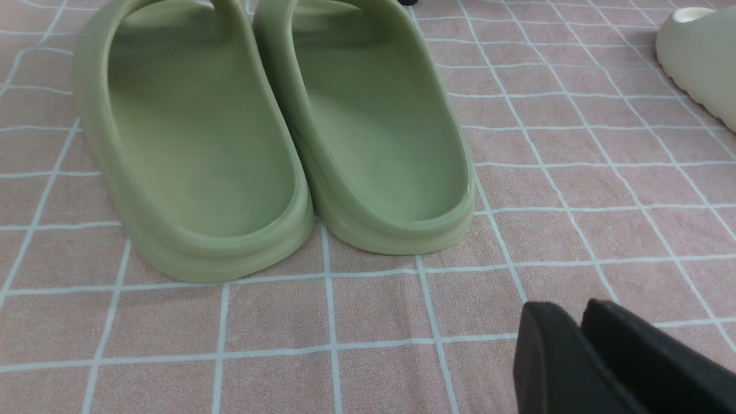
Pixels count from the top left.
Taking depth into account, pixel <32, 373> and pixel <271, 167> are 136 mm apart.
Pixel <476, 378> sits 226 mm from the camera.
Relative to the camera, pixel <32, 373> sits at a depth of 208 mm.
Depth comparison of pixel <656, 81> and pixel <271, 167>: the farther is pixel <656, 81>.
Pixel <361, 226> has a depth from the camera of 253 mm.
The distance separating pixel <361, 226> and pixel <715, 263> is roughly 200 mm.
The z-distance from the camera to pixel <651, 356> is 94 mm.
